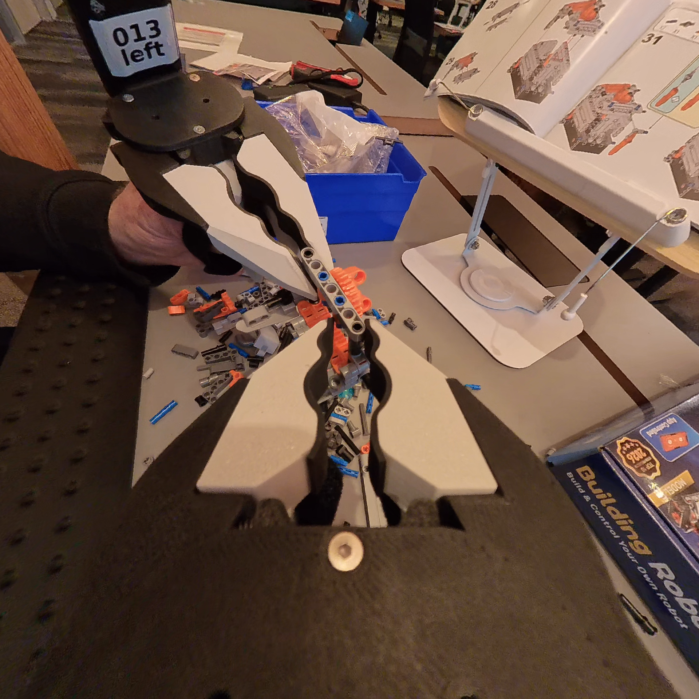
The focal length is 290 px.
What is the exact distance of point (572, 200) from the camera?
0.256 meters

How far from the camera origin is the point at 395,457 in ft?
0.229

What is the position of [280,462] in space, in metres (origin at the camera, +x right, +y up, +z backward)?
(-0.016, -0.026, -0.068)

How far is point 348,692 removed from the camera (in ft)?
0.120

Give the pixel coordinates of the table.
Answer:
(502, 415)

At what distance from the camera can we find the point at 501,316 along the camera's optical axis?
1.243 ft

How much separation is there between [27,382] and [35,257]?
0.129 meters

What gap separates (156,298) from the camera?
0.324 m

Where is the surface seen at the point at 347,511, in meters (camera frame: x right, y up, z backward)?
(-0.001, -0.127, -0.231)

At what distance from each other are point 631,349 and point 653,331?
2.69 inches

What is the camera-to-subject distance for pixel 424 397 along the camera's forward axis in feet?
0.285

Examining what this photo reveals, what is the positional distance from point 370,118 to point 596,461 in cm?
54.3

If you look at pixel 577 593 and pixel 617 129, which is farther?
pixel 617 129

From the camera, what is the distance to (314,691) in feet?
0.120

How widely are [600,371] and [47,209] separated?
591 millimetres

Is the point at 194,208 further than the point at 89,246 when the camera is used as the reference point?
No

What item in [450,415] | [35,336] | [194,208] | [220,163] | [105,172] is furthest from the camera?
[105,172]

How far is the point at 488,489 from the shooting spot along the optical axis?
0.063 metres
